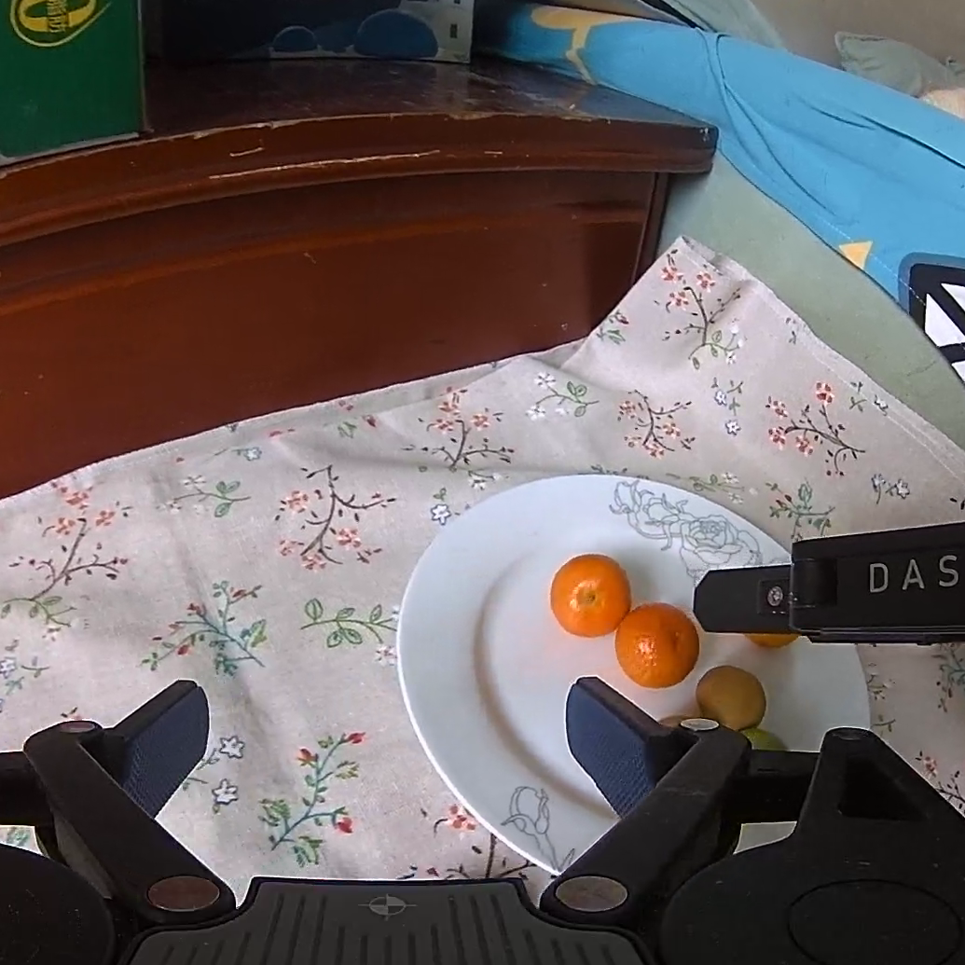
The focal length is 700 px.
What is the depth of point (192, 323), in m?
0.300
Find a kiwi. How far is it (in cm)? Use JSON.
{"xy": [732, 696], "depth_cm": 22.9}
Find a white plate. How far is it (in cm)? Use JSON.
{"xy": [489, 668], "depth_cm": 26.1}
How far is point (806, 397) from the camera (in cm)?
31.3
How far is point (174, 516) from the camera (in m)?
0.307
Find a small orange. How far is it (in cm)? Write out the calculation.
Location: (592, 592)
Edges: (590, 554), (590, 636)
Size in the image = 636 - 554 = 82 px
True size ≈ 3.3 cm
Depth = focal length * true size / size in the image = 700 * 3.3 / 82 = 28.2 cm
